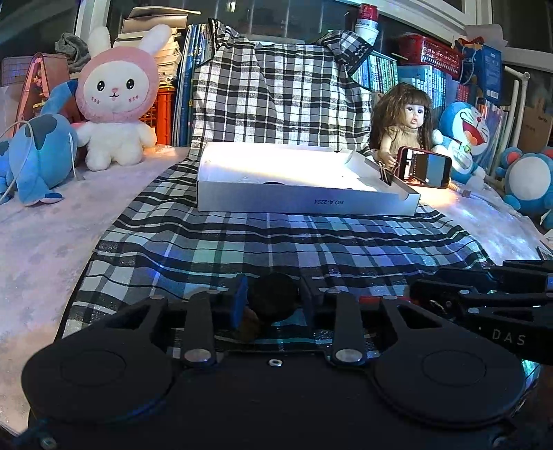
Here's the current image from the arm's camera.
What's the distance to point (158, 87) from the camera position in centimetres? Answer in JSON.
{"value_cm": 41.4}
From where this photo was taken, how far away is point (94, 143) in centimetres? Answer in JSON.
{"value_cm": 38.0}
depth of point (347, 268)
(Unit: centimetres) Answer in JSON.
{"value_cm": 21.2}
